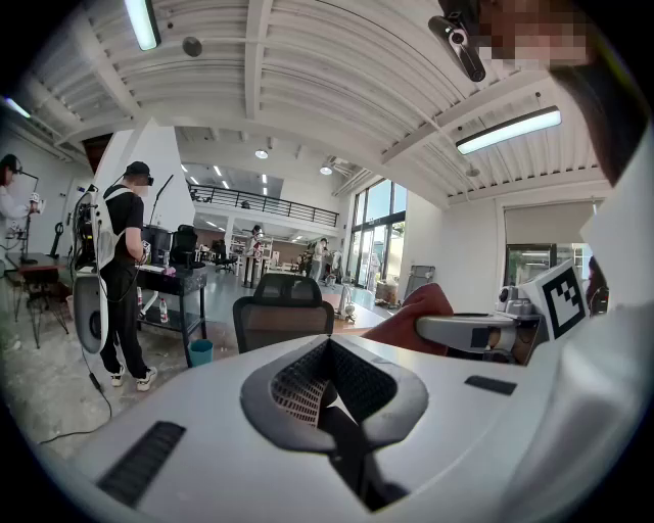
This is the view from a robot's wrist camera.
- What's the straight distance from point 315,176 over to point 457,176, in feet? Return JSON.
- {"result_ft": 19.2}
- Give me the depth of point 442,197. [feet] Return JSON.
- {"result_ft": 9.0}
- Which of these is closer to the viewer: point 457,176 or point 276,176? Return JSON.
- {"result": "point 457,176"}
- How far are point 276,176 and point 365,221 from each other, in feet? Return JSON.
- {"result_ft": 13.8}
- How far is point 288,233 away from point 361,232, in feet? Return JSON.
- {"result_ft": 10.7}
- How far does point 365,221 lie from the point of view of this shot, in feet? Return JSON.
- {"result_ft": 20.1}
